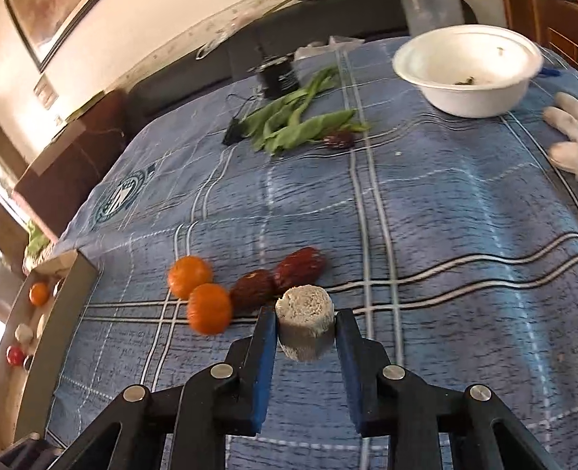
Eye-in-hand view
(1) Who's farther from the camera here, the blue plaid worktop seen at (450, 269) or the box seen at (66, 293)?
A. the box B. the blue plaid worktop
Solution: A
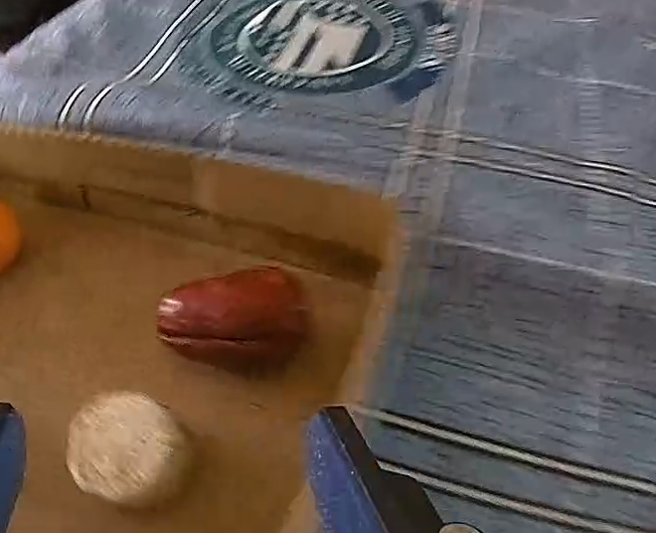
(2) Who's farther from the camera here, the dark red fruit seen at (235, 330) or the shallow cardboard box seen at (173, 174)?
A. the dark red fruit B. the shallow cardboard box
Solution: B
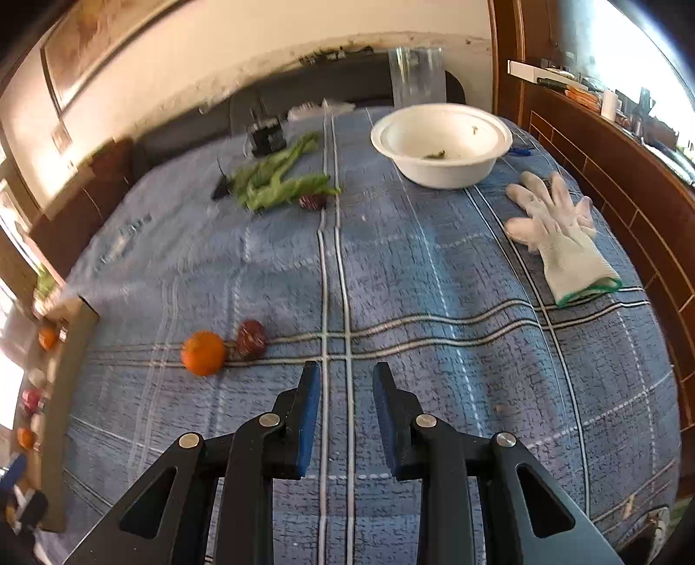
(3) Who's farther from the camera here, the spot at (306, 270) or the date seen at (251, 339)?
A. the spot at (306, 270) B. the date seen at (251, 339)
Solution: A
